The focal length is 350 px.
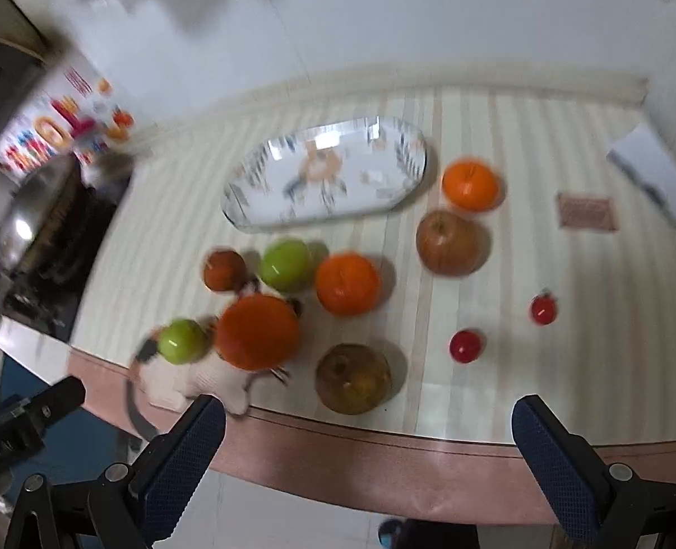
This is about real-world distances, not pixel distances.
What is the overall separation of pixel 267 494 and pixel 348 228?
1065 mm

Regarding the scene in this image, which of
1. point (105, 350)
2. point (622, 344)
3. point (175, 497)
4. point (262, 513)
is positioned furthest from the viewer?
point (262, 513)

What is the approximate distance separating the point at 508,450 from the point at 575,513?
0.228 meters

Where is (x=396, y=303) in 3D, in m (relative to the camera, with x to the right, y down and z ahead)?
(0.057, 0.029, 0.340)

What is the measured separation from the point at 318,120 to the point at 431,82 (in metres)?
0.186

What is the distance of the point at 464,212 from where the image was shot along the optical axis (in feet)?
1.177

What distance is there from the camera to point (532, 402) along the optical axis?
94mm

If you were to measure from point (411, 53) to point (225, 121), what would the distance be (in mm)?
367

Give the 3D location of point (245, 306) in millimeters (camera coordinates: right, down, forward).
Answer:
(-89, 30, 323)

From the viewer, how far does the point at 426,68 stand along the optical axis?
0.438 meters

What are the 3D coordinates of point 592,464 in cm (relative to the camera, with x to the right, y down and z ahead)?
(6.4, 4.8, 6.0)

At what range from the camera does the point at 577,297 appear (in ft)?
0.912

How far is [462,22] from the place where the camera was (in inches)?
14.05

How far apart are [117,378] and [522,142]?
2.162ft

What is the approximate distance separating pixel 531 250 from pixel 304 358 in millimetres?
260

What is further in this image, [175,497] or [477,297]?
[477,297]

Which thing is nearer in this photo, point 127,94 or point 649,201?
point 649,201

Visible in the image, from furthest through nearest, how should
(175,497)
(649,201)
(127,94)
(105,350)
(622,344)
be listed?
1. (127,94)
2. (105,350)
3. (649,201)
4. (622,344)
5. (175,497)

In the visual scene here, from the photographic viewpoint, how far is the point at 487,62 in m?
0.405

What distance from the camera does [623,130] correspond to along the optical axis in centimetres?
33.5

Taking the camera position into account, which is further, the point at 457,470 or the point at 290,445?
the point at 290,445

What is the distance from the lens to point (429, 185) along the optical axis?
1.280 ft

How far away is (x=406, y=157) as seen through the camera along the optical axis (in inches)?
15.92
